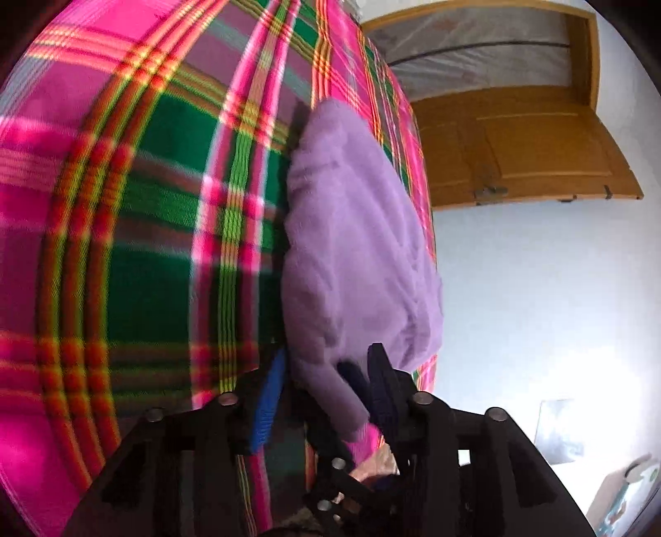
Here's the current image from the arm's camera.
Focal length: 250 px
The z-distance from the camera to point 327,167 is 5.3 inches.
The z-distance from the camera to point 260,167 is 5.1 inches.
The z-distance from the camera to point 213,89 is 3.8 inches.
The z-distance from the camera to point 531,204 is 40.3 inches.
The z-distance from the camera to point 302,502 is 5.2 inches.
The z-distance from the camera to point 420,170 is 19.8 inches.
